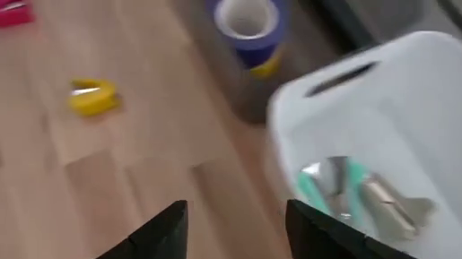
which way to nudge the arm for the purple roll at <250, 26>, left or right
right
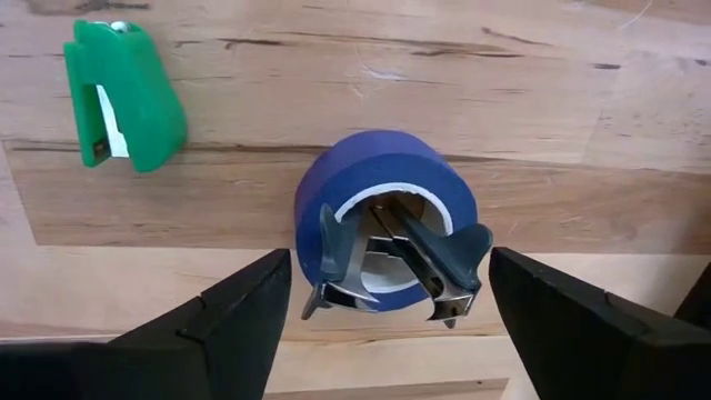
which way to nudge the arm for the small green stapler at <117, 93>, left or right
left
